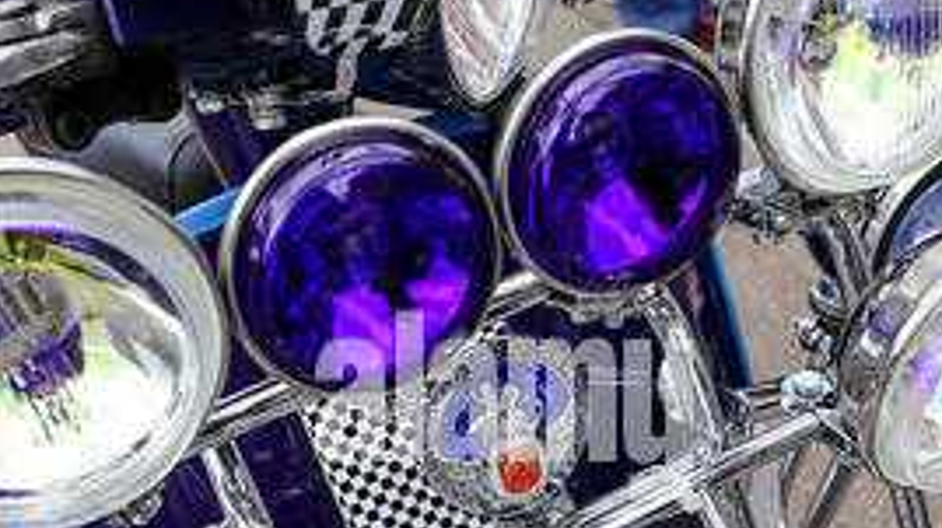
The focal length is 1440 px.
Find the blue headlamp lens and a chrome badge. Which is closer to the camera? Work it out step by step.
Blue headlamp lens: pixel (358, 257), depth ≈ 57.6 cm
Chrome badge: pixel (506, 428), depth ≈ 72.7 cm
Compare the depths: 57.6 < 72.7
Closer to the camera: blue headlamp lens
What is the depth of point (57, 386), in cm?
53.9
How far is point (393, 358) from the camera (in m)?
0.610
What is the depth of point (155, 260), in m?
0.523
